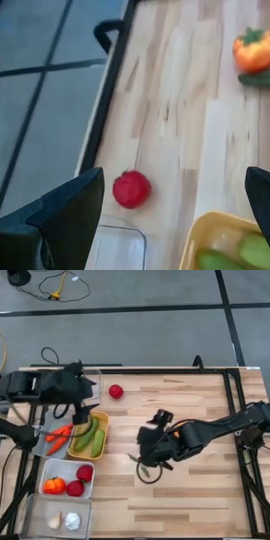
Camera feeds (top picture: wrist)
what is distance of the orange pepper located at 254,48 to the camera
(Unit: centimeters) 43.0
left/right + up/down from the tool axis to the orange pepper located at 254,48
(Unit: centimeters) right: 17.0 and up: 5.8
